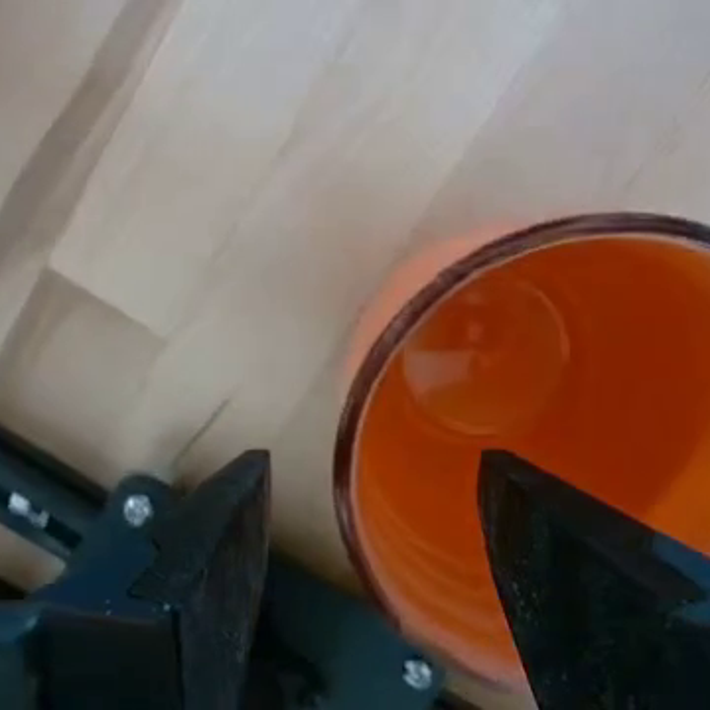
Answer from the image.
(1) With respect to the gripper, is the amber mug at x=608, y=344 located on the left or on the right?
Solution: To line up with the amber mug at x=608, y=344, the gripper must shift right.
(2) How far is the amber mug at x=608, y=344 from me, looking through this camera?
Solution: The amber mug at x=608, y=344 is at a depth of 18.6 cm.
